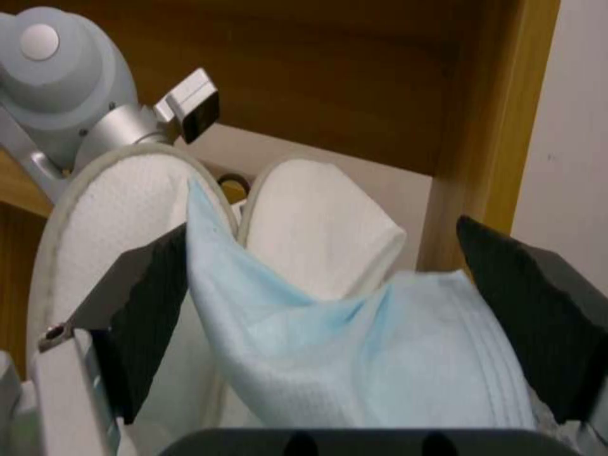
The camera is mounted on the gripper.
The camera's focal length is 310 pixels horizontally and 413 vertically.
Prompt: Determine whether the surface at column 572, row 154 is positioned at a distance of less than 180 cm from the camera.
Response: yep

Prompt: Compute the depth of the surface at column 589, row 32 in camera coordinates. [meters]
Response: It's 0.751 m away.

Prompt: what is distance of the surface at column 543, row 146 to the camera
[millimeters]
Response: Its depth is about 800 mm.

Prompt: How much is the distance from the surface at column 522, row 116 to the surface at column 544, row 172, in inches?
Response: I'd say 27.7 in.

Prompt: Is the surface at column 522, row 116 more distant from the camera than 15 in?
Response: nope

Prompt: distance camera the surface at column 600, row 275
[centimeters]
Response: I'd estimate 78.1 cm.

